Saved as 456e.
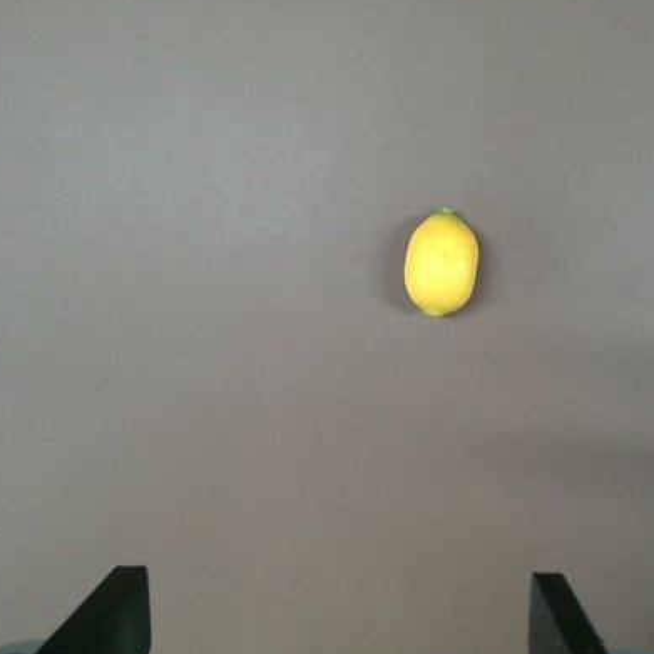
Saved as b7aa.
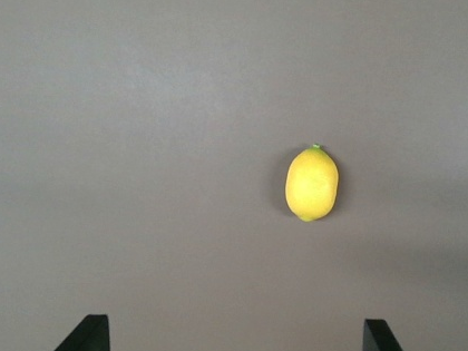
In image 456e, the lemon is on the right.
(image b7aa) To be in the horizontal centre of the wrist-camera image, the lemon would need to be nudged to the left.
